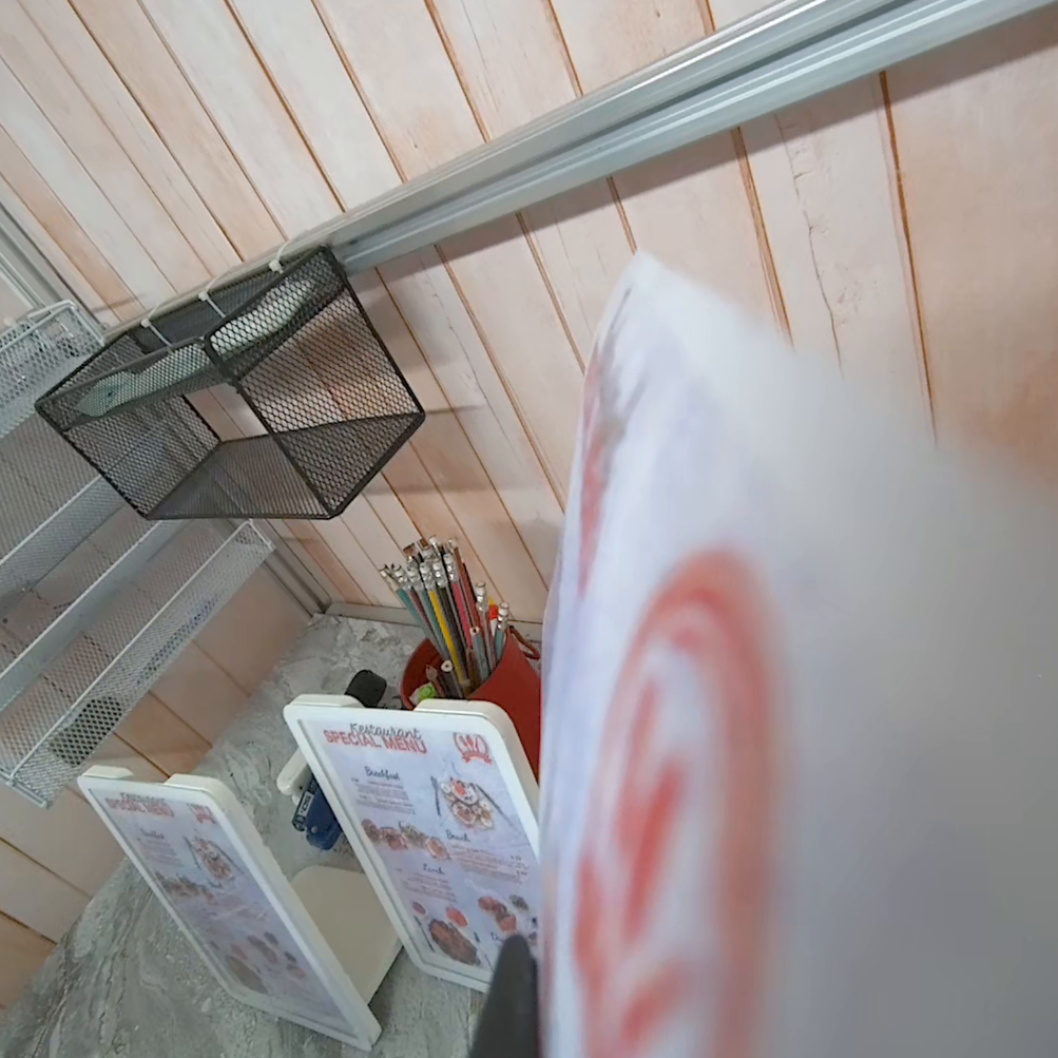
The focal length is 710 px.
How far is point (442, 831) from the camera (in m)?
0.405
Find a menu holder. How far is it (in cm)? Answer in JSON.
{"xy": [300, 944], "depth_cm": 44.8}
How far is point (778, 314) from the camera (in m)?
0.394
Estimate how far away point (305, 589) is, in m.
0.944
